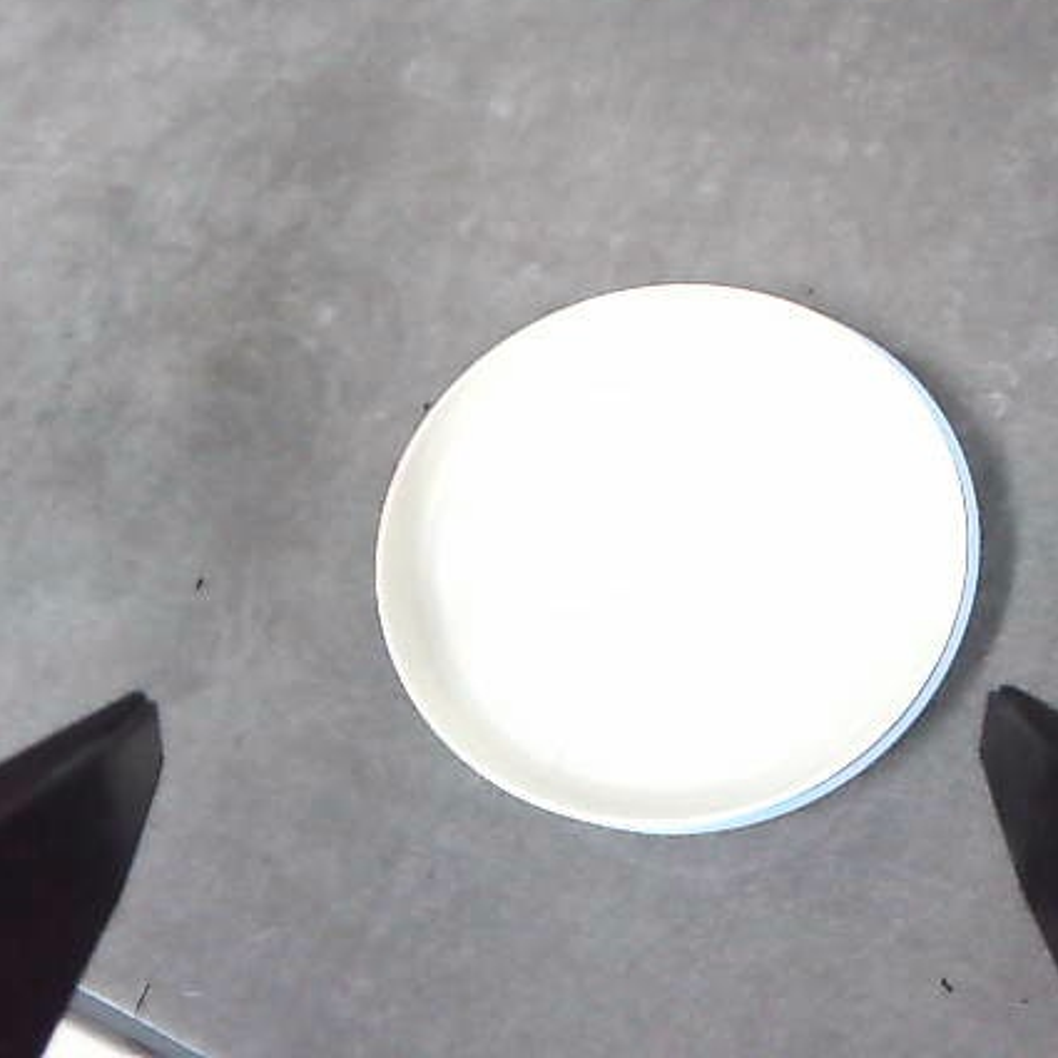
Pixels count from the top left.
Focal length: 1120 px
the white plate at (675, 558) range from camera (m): 0.409
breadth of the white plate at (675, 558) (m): 0.213
